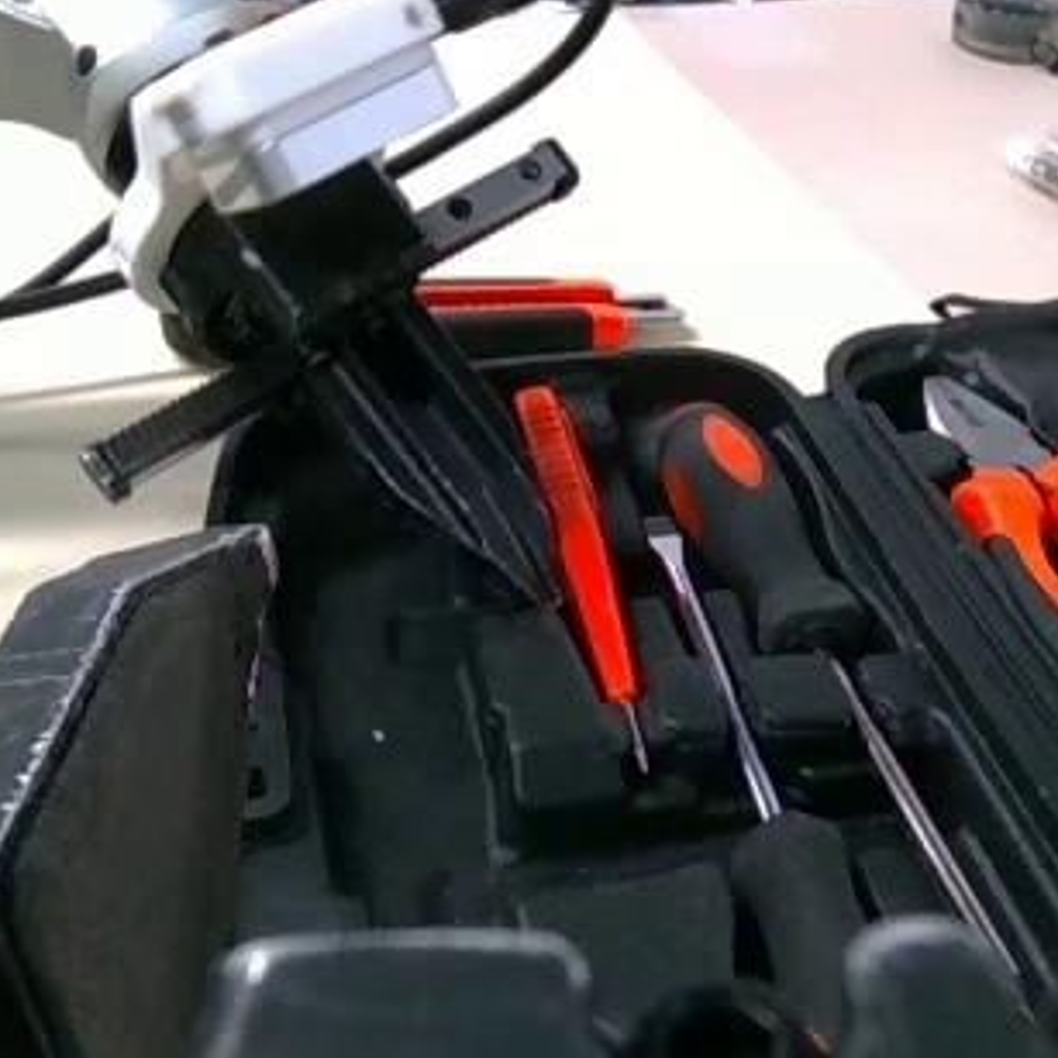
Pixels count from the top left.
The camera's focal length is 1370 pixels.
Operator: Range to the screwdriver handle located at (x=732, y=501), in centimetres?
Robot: 30.5 centimetres.
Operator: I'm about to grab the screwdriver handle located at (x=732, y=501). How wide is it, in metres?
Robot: 0.023 metres.
